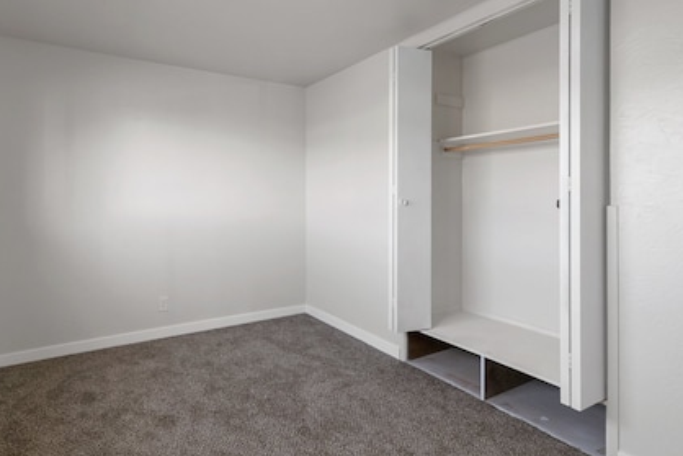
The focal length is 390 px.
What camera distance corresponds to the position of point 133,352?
292cm

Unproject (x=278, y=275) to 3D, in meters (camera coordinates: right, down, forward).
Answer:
(-0.68, 0.47, 3.98)

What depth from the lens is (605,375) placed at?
6.98ft

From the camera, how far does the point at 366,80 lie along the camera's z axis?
3397 mm

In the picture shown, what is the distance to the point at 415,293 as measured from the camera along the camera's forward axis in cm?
296

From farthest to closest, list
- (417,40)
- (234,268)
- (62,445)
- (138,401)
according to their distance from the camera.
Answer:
(234,268) → (417,40) → (138,401) → (62,445)

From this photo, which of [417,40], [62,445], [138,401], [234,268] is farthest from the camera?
[234,268]

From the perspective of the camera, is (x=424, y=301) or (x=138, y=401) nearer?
(x=138, y=401)

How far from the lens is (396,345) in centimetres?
322

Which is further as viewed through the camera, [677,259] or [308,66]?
[308,66]

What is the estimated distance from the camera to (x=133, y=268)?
3070 mm

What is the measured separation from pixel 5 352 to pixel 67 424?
112 centimetres

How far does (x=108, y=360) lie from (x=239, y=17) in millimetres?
2642

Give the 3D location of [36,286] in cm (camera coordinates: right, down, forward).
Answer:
(-231, 45, 263)

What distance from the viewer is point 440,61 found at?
3357 millimetres

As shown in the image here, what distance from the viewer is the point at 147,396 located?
233 centimetres

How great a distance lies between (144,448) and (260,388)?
32.2 inches

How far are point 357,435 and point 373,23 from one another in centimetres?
256

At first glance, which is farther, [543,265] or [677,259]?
[543,265]

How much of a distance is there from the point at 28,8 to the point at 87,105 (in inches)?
31.5

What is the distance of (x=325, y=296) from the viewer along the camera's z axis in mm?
3945

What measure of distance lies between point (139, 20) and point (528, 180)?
2.93 metres

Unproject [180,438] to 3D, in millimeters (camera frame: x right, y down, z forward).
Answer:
(-849, 1085, 1974)
